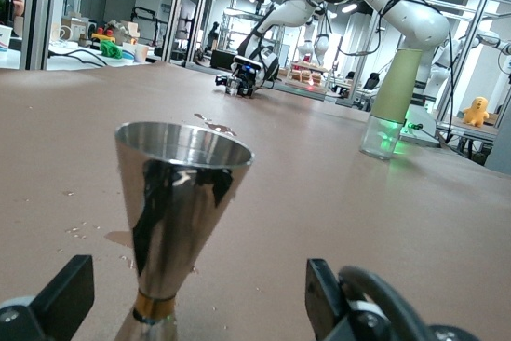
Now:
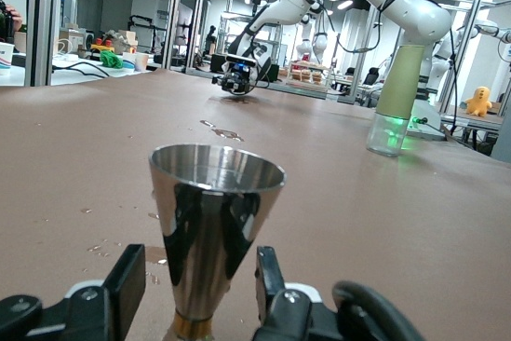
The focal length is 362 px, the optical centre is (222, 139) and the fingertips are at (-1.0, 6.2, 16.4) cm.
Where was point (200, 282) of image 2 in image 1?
[164, 260]
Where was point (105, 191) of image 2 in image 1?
[90, 175]
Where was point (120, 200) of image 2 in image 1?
[104, 185]
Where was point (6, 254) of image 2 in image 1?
out of view
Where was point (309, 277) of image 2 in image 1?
[287, 270]
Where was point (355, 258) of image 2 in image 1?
[335, 255]
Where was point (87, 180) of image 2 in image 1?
[72, 164]
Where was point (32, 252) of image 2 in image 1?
[8, 230]
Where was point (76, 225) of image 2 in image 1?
[57, 206]
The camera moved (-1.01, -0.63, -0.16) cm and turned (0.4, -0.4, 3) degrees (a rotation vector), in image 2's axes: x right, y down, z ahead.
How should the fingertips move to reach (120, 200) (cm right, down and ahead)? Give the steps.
Match in image 1: (104, 185)
Lens distortion: small
With the camera's turn undone = (104, 185) rotated by (-0.4, 0.4, -3) degrees = (109, 194)
Shift in x = 109 − 120 = -11 px
Pixels from centre = 109 − 222 = -113 px
Depth = (focal length × move right − pixels from centre × move ahead) ÷ shift = (362 × (-1.01) − (-113) × (-0.16)) ÷ (-11) = (-365.62 − 18.08) ÷ (-11) = -383.7 ÷ (-11) = 34.9 cm
Right of the camera = (x − centre x) × depth ÷ focal length = (120 − 222) × 34.9 ÷ 362 = -9.8 cm
Down from the camera = (y − centre y) × depth ÷ focal length = (200 − 139) × 34.9 ÷ 362 = 5.9 cm
From the fingertips = (right, down, depth) − fingertips = (-9.8, 5.9, 34.9) − (-1.0, 6.2, 16.4) = (-8.8, -0.3, 18.5) cm
Between the fingers? no
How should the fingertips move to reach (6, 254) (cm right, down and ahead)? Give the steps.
Match in image 1: out of view, so can't triangulate
Depth ≈ 24.2 cm
Right of the camera ≈ -14.6 cm
Down from the camera ≈ 7.8 cm
From the fingertips = (right, down, depth) − fingertips = (-14.6, 7.8, 24.2) − (-1.0, 6.2, 16.4) = (-13.6, 1.6, 7.8) cm
Between the fingers? no
